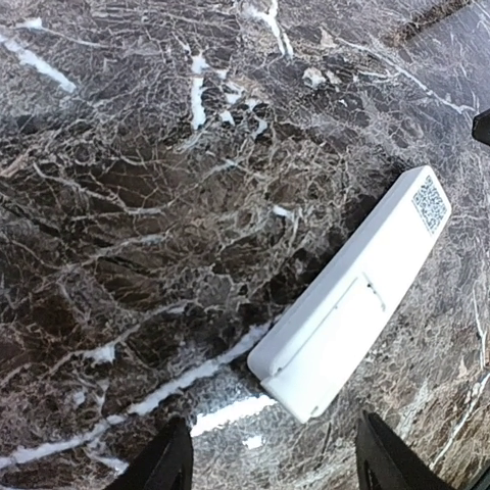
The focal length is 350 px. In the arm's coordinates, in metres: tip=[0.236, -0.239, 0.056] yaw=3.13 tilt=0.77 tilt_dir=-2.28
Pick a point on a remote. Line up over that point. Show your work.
Remote: at (357, 296)
Going straight down, the gripper lands at: (215, 396)
Error right in the image ≈ 0.056 m
Error up in the image ≈ 0.040 m
Image right, in the arm's axes = (cos(yaw), sin(yaw)) = (cos(3.13), sin(3.13)) = (-1.000, 0.012)
Image up, in the arm's axes = (-sin(yaw), cos(yaw)) = (-0.012, -1.000)
Move = error right · image right + error up · image up = 0.056 · (-1.000, 0.012) + 0.040 · (-0.012, -1.000) = (-0.056, -0.039) m
New position = tip + move = (0.236, -0.239) + (-0.056, -0.039) = (0.180, -0.278) m
Distance to move = √((-0.056)² + (-0.039)²) = 0.068 m
Lined up already (within 0.02 m)? 0.068 ≥ 0.02, so no
